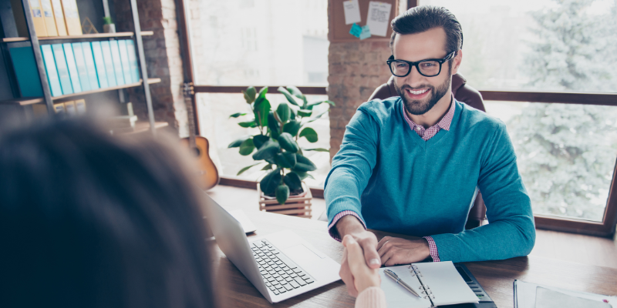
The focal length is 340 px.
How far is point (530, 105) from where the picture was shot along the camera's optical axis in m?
2.44

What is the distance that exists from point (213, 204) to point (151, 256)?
0.59 metres

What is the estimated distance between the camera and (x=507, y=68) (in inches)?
96.7

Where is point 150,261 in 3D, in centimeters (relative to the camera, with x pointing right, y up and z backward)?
(-12, -8, -27)

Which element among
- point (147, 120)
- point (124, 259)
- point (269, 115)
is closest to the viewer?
point (124, 259)

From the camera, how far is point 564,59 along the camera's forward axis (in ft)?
7.50

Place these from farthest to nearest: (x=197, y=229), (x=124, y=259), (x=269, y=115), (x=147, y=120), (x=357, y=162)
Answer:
(x=147, y=120) → (x=269, y=115) → (x=357, y=162) → (x=197, y=229) → (x=124, y=259)

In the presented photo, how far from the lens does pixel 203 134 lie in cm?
350

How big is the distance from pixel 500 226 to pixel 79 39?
10.6 ft

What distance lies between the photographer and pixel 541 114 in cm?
242

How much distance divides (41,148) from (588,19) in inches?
113

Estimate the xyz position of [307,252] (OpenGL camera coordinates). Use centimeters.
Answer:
(0, -29, -101)

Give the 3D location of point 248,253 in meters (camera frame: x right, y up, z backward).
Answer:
(-0.13, -0.23, -0.77)

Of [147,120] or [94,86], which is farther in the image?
[147,120]

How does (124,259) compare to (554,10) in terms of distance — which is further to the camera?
(554,10)

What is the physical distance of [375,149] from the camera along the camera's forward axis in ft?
4.42

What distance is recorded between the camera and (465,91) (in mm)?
1471

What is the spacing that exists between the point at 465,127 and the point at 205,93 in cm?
269

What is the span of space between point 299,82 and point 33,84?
1901mm

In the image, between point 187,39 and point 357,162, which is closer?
point 357,162

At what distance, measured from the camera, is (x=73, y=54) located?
2.41m

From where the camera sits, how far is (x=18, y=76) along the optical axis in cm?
225

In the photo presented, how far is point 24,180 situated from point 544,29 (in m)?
2.84
